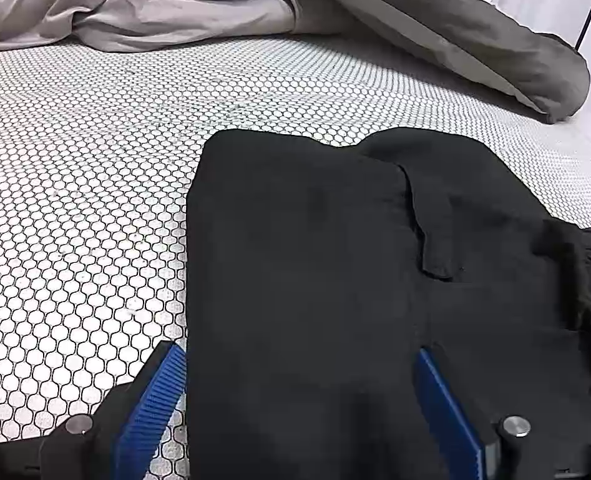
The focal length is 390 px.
Q1. does the surface at (x=573, y=206) sit further than 20 centimeters away from the lens
Answer in JSON.
A1. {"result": true}

Q2. Assess if the surface at (x=111, y=264) is at a larger distance from the camera than the surface at (x=497, y=448). Answer in JSON.
A2. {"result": true}

Q3. I'd like the distance from the camera to the surface at (x=388, y=4). (in cm) Answer in JSON.
A3. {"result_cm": 55.0}

